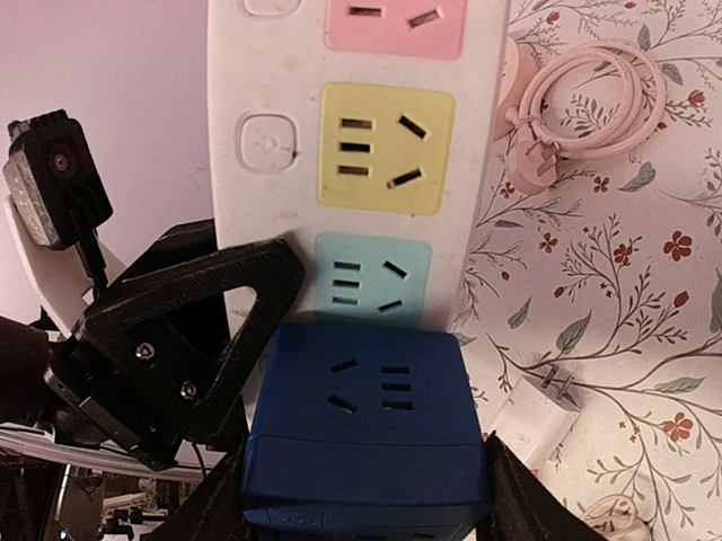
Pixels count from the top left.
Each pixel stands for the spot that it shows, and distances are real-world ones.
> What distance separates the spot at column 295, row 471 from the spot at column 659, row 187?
0.231 meters
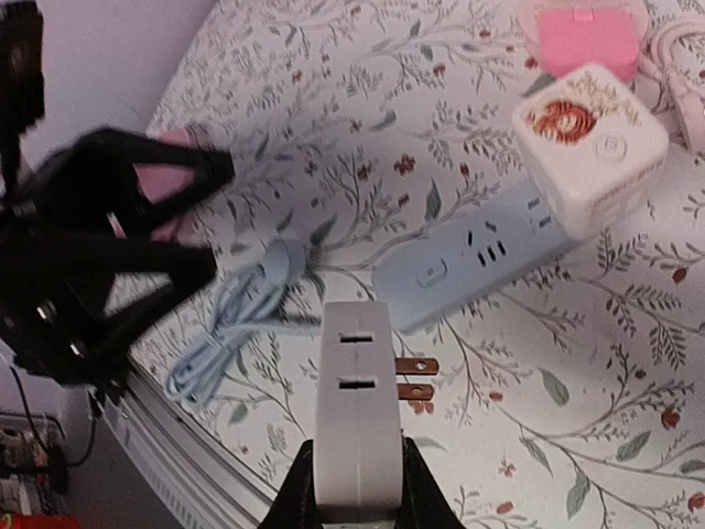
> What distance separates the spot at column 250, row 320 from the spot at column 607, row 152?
0.275 meters
